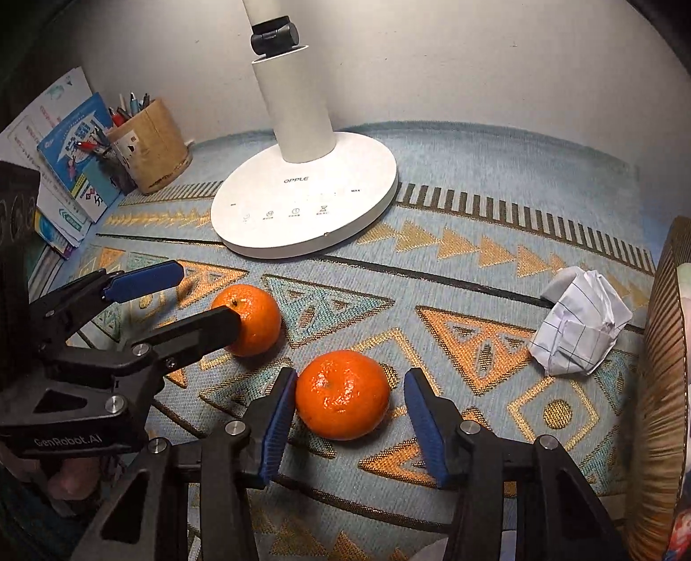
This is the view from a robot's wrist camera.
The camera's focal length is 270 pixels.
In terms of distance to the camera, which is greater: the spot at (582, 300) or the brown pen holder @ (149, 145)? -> brown pen holder @ (149, 145)
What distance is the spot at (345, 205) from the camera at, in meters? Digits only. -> 0.179
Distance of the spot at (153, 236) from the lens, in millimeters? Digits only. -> 244
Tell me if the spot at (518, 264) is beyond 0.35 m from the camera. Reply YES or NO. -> NO.
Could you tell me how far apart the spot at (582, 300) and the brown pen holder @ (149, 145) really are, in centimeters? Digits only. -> 44.4
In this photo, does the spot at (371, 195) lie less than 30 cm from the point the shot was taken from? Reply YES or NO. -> YES.
